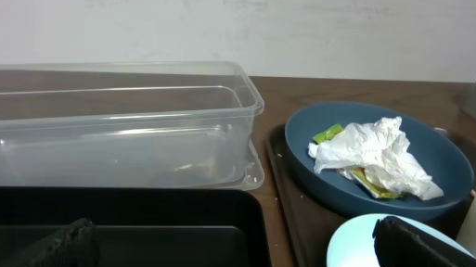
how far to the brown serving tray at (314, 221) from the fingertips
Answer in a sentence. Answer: The distance separating the brown serving tray at (314, 221) from the fingertips is 231 mm.
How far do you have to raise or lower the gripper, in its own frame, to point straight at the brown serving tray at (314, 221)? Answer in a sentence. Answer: The gripper's vertical error to the brown serving tray at (314, 221), expressed in its own frame, is 146 mm down.
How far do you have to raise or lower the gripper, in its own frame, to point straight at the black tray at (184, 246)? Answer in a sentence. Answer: The tool-frame vertical offset from the gripper line to the black tray at (184, 246) comes out to 142 mm down.
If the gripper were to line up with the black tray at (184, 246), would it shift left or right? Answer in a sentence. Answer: The black tray at (184, 246) is positioned to the gripper's left.
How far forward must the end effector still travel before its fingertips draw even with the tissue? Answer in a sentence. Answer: For the fingertips to be even with the tissue, the arm must advance 237 mm.
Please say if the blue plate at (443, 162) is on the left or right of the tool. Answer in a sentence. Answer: The blue plate at (443, 162) is positioned to the gripper's right.
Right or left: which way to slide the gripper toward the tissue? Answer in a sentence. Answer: Relative to my fingers, the tissue is on my right.
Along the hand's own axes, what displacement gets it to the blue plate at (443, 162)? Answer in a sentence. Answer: Using the gripper's own axes, the move from the fingertips to the blue plate at (443, 162) is 235 mm right, 111 mm down and 214 mm forward.
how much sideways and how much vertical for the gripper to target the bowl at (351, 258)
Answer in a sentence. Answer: In the wrist camera view, aligning the jaws with the bowl at (351, 258) takes a move of 96 mm right and 133 mm down.
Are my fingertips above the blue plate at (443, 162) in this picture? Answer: No.
